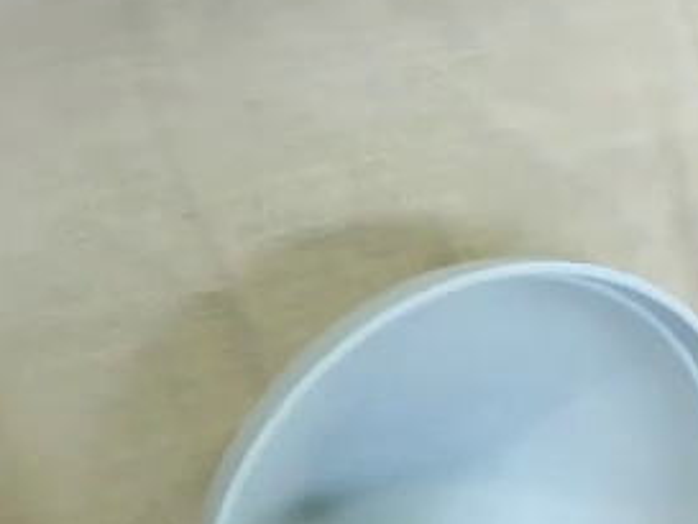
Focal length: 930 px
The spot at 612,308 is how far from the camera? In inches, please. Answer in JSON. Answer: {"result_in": 6.6}
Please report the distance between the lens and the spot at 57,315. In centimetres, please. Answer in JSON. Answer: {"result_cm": 16.8}
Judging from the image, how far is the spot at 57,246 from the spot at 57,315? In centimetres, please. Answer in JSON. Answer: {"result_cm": 1.3}
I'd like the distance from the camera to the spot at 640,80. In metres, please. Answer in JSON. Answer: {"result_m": 0.209}
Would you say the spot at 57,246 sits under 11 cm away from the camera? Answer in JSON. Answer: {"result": false}
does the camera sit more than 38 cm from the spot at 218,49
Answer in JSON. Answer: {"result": false}
